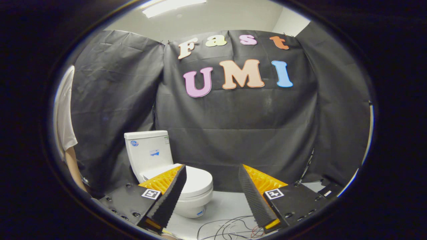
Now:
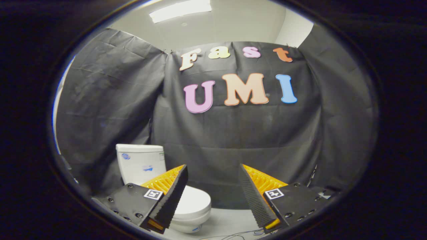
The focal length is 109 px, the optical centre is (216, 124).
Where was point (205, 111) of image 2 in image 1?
[205, 95]
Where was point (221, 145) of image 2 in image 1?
[221, 127]
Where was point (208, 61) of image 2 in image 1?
[205, 49]
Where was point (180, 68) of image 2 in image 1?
[179, 56]
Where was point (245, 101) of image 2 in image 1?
[241, 85]
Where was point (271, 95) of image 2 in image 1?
[268, 80]
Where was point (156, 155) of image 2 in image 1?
[161, 139]
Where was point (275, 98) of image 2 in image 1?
[271, 82]
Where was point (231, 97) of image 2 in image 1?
[228, 81]
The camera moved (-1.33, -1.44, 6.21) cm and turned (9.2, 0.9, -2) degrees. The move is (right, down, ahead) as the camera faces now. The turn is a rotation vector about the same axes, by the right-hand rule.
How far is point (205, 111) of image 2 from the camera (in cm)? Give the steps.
Same point in image 1: (205, 95)
Lens distortion: too large to triangulate
Depth: about 84.4 cm
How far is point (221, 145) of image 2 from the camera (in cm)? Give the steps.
Same point in image 1: (221, 127)
Lens distortion: small
With the camera's turn undone = (221, 127) rotated by (-9.2, -0.9, 2) degrees = (219, 145)
Disparity in x = 219 - 221 = -2 px, too small to triangulate
Depth: about 77.7 cm
